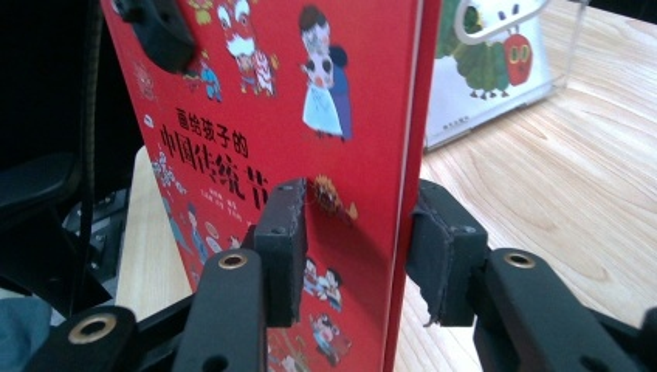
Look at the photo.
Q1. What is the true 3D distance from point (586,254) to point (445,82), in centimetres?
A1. 16.9 cm.

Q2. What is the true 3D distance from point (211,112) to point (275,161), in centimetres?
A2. 5.1 cm.

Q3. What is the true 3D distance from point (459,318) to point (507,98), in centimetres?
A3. 29.2 cm.

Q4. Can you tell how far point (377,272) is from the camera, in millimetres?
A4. 92 mm.

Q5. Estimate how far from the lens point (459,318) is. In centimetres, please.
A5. 7.7 cm.

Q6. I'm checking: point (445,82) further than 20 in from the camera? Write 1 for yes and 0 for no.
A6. 0

